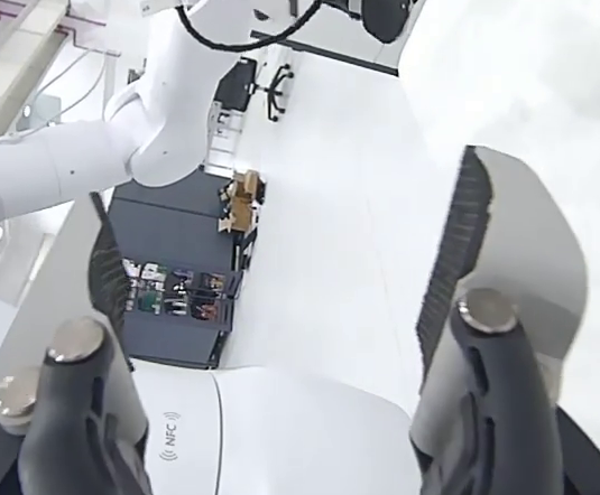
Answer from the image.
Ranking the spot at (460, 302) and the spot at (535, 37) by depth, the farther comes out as the spot at (535, 37).
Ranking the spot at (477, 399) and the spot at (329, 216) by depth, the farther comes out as the spot at (329, 216).
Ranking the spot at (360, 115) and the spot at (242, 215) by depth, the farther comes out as the spot at (242, 215).
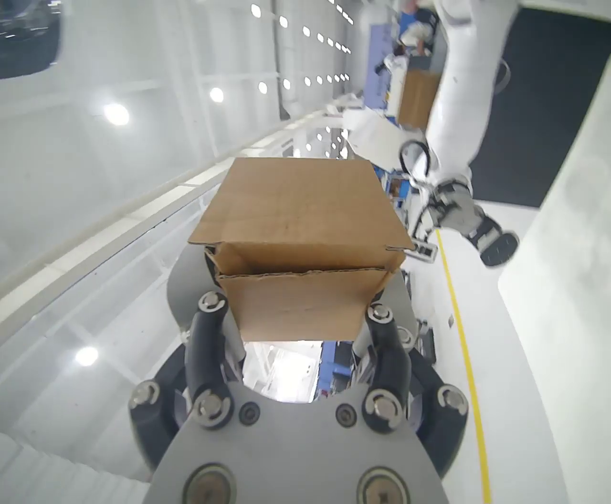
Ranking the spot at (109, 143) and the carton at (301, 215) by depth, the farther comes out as the spot at (109, 143).
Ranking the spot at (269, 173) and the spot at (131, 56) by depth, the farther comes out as the spot at (131, 56).
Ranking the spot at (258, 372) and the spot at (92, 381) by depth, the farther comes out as the spot at (258, 372).
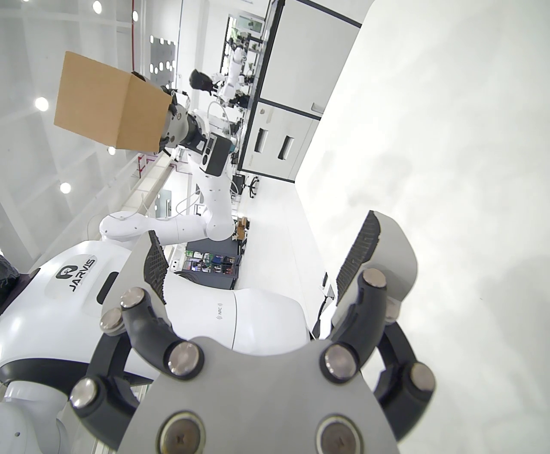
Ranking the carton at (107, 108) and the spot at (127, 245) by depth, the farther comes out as the spot at (127, 245).
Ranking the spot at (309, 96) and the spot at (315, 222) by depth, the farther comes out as the spot at (309, 96).
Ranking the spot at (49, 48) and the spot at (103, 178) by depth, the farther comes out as the spot at (103, 178).
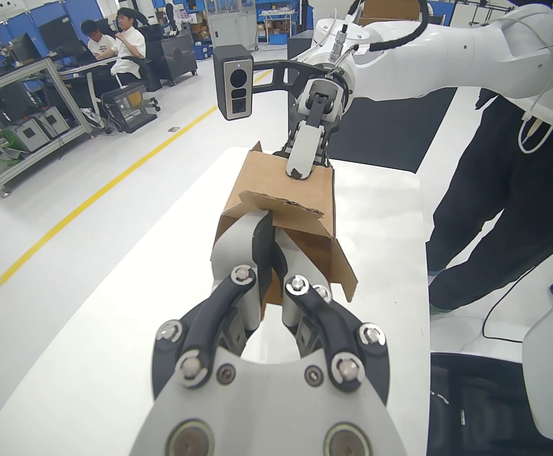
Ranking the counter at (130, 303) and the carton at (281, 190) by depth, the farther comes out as the counter.
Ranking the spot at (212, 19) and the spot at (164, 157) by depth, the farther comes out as the spot at (212, 19).
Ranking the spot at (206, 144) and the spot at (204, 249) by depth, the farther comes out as the spot at (206, 144).
